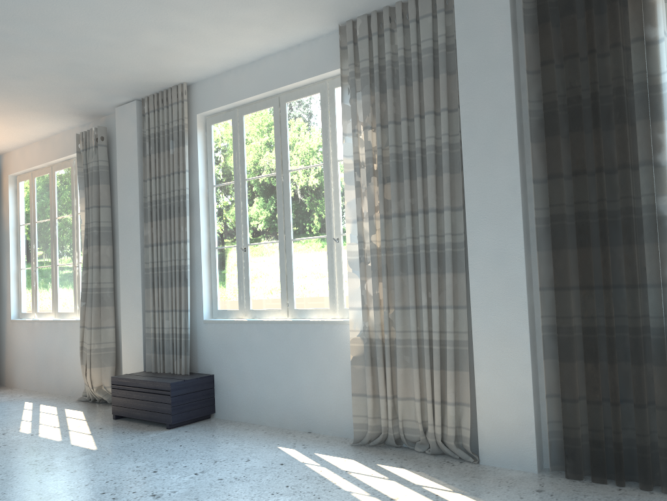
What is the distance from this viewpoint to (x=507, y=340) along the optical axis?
3.64 meters

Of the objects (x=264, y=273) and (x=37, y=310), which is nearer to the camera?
(x=264, y=273)

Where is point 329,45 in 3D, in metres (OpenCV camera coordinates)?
(-0.03, -1.71, 4.67)

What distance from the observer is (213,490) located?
3.47 metres

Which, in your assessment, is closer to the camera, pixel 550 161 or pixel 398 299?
pixel 550 161

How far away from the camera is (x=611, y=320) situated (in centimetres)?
327

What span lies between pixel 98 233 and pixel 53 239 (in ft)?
5.03

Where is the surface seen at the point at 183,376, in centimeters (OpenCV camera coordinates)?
(-140, 111, 539)

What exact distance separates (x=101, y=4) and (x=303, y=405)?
3.38 metres

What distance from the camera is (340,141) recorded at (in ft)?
15.5

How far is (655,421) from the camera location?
3.24 metres

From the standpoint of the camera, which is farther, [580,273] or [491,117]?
[491,117]

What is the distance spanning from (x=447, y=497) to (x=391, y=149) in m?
2.34

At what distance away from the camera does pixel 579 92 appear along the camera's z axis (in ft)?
11.1

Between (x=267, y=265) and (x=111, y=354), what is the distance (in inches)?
90.8

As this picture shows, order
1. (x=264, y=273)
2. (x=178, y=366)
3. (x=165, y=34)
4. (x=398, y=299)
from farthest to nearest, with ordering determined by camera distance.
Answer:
(x=178, y=366) > (x=264, y=273) > (x=165, y=34) > (x=398, y=299)

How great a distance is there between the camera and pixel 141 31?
450 cm

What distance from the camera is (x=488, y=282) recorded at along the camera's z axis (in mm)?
3719

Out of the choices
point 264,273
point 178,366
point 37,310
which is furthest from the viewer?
point 37,310

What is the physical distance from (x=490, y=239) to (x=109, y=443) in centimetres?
339

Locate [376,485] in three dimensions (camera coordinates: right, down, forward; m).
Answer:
(0.25, 1.35, 3.45)

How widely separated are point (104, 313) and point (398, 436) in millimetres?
3728

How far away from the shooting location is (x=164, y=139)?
583 centimetres
